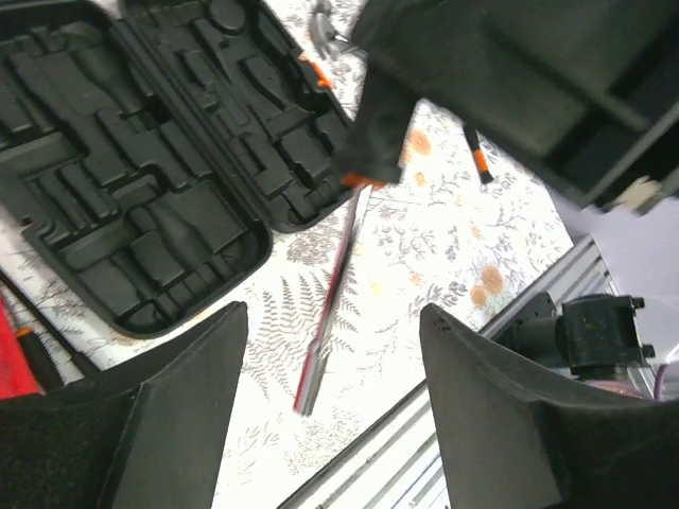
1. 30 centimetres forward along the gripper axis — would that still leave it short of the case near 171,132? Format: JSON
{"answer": false}
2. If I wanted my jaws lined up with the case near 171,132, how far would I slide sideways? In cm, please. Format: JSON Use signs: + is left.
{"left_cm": 13.3}
